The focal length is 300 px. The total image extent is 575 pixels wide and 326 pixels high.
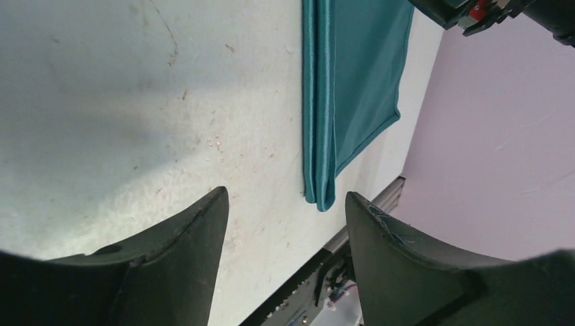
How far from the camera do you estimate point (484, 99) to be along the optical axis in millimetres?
588

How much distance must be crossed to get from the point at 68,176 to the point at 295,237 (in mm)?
234

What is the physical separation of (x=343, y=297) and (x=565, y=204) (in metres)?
0.460

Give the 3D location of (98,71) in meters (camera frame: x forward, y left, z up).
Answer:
(0.113, 0.073, 0.035)

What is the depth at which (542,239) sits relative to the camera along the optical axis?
1.937 feet

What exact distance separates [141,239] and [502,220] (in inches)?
29.31

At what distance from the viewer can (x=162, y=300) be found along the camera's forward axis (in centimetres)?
7.2

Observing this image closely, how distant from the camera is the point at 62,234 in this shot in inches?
4.81

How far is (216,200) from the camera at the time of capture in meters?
0.126

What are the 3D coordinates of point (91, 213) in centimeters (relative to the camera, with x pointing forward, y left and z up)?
(13.0, 8.6, -2.2)

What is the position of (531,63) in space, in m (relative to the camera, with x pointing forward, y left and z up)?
(0.531, -0.447, 0.182)

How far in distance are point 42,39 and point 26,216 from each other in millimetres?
64

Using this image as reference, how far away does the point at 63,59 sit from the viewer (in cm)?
10.4

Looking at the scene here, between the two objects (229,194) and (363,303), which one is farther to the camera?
(229,194)

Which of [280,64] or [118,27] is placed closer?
[118,27]

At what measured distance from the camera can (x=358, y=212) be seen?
0.122 meters

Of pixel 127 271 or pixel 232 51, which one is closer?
pixel 127 271

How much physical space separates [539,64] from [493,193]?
0.860 ft

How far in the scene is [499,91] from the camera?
0.569m

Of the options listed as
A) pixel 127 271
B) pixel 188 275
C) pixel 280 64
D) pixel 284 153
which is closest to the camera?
pixel 127 271

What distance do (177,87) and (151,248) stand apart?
90mm

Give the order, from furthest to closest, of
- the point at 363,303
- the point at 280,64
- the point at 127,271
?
1. the point at 280,64
2. the point at 363,303
3. the point at 127,271

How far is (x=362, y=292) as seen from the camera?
11.5 centimetres
